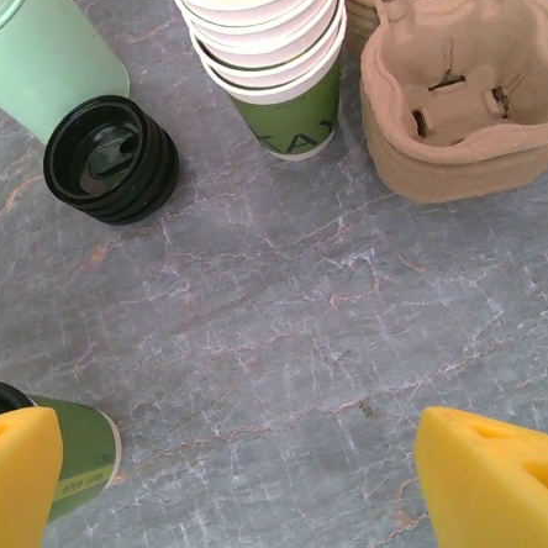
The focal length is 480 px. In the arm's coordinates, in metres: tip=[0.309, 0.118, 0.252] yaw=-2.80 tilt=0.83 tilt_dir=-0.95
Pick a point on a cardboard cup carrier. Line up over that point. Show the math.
Cardboard cup carrier: pixel (472, 79)
Going straight down, the gripper lands at: (344, 419)
Offset right in the image ~ 0.096 m
Offset up in the image ~ 0.195 m
Image right, in the arm's axes = (cos(yaw), sin(yaw)) = (cos(-2.80), sin(-2.80)) = (-0.942, -0.335)
Image up, in the arm's axes = (-sin(yaw), cos(yaw)) = (0.335, -0.942)
Move = offset right * image right + offset up * image up = 0.096 * (-0.942, -0.335) + 0.195 * (0.335, -0.942) = (-0.025, -0.216) m
Goal = tip + move = (0.309, 0.118) + (-0.025, -0.216) = (0.284, -0.098) m
Length of the move = sqrt((-0.025)**2 + (-0.216)**2) = 0.217 m
Already lined up (within 0.02 m)? 0.217 >= 0.02, so no
